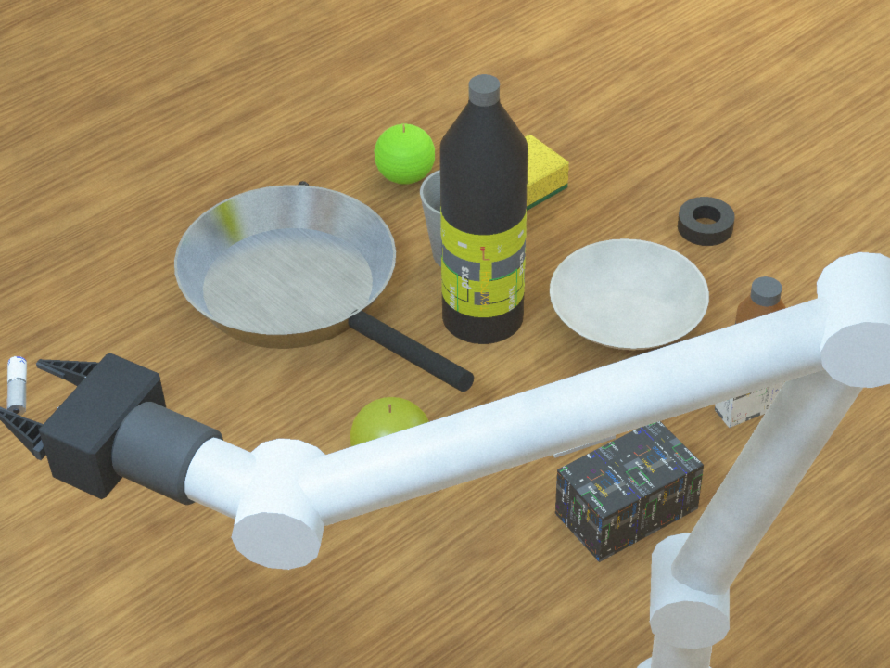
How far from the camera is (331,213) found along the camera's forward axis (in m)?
2.105

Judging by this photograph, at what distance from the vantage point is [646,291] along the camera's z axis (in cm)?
203.8

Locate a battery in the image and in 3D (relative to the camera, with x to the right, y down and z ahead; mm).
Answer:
[17,385], at (-329, 40, 1435)

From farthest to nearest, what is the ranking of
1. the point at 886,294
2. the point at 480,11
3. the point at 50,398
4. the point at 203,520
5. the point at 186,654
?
the point at 480,11 → the point at 50,398 → the point at 203,520 → the point at 186,654 → the point at 886,294

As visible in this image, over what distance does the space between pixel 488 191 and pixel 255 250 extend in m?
0.362

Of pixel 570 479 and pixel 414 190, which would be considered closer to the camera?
pixel 570 479

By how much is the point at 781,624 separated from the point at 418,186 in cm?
71.5

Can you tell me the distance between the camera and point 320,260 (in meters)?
2.079

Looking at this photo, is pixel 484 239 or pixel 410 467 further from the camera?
pixel 484 239

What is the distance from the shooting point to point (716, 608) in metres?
1.491

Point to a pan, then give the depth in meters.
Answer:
(297, 272), 2.065 meters

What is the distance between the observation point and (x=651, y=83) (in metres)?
2.308

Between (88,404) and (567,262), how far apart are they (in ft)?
2.517

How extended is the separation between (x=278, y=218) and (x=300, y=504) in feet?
2.736

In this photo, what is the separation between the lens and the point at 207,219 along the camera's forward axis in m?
2.076

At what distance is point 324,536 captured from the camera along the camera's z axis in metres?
1.804

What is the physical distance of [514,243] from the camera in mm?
1905

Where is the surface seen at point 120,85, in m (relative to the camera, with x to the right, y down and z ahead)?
(-0.402, -0.307, 2.316)

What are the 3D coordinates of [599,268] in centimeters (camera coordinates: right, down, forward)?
(16.9, -7.2, 205.0)
